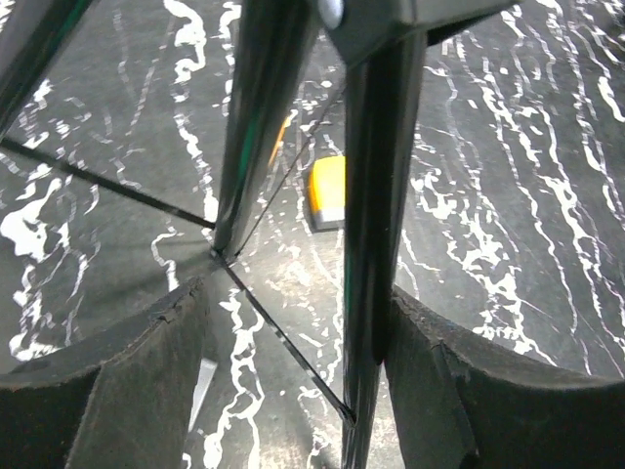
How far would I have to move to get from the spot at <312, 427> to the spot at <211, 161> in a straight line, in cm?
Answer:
The Euclidean distance from the spot at <312, 427> to the spot at <211, 161> measures 20.7 cm.
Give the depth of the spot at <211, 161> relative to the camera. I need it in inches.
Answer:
From where the picture was taken, the spot at <211, 161> is about 12.7 in away.
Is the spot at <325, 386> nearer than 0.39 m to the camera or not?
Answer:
Yes.
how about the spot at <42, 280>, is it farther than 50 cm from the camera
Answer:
No.
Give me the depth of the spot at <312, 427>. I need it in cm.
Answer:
The estimated depth of the spot at <312, 427> from the camera is 28.9 cm.
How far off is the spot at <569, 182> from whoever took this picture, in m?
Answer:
From the viewpoint of this photo, the spot at <569, 182> is 0.406 m away.
